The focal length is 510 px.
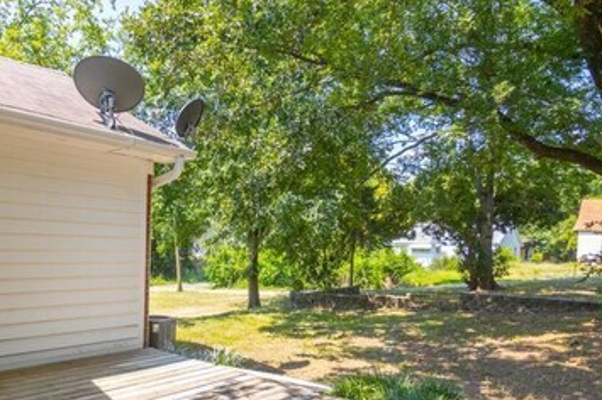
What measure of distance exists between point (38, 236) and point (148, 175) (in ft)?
5.21

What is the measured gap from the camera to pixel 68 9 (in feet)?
58.0

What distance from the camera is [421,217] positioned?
1520 cm

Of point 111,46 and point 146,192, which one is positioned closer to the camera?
point 146,192

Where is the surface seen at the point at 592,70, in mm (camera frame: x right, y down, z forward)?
(4721, -2058, 9319)

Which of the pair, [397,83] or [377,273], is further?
[377,273]

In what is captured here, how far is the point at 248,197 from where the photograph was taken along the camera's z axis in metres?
11.5

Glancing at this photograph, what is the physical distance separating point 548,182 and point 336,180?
23.9ft

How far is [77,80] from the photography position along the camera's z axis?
563 cm

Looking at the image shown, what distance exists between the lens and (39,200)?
5.23 meters

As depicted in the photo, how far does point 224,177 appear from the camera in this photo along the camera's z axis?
11.8 meters

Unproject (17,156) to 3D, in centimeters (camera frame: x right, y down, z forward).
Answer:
(-291, -44, 507)

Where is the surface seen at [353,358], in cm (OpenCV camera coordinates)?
(73, 225, 716)

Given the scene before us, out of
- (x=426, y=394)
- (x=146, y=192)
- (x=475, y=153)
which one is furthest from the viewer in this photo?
(x=475, y=153)

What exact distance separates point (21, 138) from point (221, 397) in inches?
130

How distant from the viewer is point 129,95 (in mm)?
5874

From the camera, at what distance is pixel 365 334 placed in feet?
29.8

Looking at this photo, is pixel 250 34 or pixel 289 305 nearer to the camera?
pixel 250 34

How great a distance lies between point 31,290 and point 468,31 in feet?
26.2

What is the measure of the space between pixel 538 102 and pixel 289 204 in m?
5.20

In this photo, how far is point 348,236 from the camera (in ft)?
47.6

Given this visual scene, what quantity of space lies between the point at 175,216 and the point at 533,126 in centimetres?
973

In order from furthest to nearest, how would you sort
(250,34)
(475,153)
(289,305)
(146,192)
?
(289,305) > (475,153) > (250,34) > (146,192)
